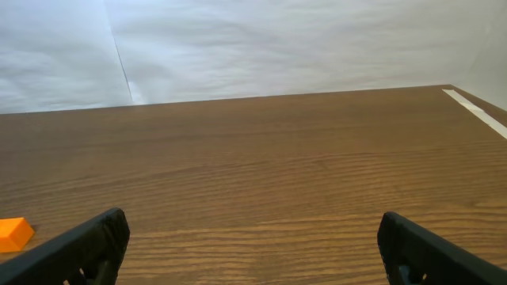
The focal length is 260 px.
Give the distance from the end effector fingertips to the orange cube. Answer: My estimate: 33.0 cm.
